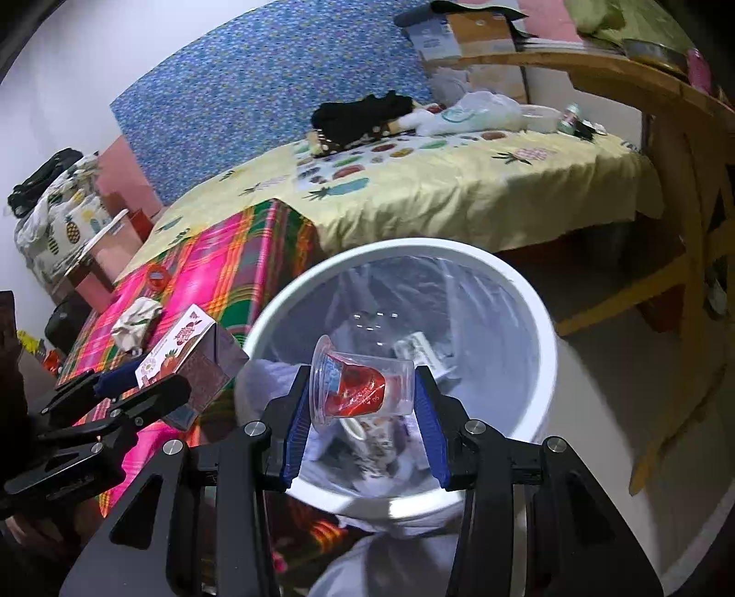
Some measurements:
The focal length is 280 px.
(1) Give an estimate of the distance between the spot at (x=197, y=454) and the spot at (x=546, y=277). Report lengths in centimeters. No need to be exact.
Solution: 98 cm
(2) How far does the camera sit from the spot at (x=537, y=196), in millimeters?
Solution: 497 mm
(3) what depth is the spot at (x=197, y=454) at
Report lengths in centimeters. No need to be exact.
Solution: 7 cm
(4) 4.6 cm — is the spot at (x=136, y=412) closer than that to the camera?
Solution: no
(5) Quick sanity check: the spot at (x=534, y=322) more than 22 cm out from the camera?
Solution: no
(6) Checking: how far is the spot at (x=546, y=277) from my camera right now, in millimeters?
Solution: 773 mm
